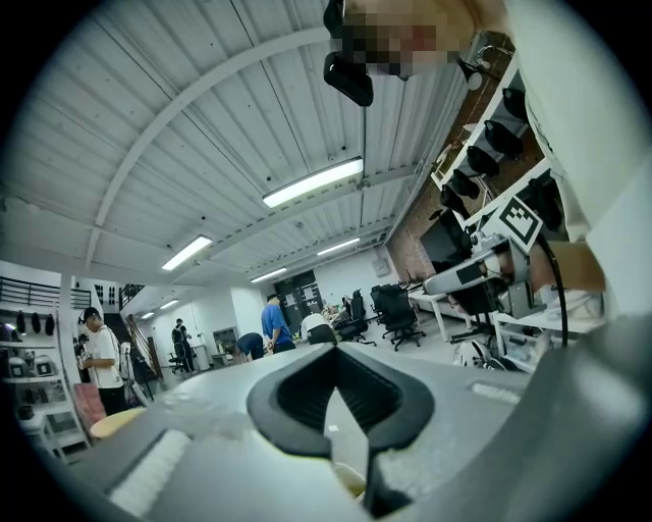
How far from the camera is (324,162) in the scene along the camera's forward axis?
1.759 m

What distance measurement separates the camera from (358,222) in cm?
375.2

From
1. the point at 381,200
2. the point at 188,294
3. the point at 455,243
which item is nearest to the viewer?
the point at 455,243

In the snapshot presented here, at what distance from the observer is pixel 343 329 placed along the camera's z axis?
119.06 inches

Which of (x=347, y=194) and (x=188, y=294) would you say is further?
(x=188, y=294)

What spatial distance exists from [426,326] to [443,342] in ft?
2.895

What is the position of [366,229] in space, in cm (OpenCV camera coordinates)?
(98.7, -91.8, 402.4)

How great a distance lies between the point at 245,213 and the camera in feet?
7.072

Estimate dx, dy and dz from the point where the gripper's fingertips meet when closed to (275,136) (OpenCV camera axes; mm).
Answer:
(-545, -1326, 1112)

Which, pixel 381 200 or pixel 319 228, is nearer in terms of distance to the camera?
pixel 381 200

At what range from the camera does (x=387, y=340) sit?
2.895m

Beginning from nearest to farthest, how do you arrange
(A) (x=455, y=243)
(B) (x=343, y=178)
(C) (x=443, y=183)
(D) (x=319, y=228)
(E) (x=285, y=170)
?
(C) (x=443, y=183) → (A) (x=455, y=243) → (E) (x=285, y=170) → (B) (x=343, y=178) → (D) (x=319, y=228)

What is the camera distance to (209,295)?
151.80 inches

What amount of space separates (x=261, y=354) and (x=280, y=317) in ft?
5.935

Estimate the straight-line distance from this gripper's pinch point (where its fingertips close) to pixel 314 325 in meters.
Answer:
1.986

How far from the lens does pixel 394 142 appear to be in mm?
1661

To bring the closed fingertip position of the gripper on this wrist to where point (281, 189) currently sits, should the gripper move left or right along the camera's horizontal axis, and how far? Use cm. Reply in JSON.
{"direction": "left", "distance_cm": 52.1}

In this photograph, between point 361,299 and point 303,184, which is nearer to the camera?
point 303,184

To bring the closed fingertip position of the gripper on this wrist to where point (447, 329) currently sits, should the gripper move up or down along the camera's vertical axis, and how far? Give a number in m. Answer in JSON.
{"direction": "down", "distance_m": 1.068}

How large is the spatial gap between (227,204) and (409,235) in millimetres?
3646

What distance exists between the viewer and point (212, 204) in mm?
1709

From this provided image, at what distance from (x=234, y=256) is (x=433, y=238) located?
3952 millimetres

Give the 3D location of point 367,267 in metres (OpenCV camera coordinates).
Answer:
(1.149, 0.114, 4.606)

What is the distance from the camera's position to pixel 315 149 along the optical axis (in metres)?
1.526

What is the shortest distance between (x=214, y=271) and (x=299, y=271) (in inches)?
95.91

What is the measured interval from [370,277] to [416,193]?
8.942ft

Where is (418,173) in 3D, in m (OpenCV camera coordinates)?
(1.409, -1.437, 2.045)
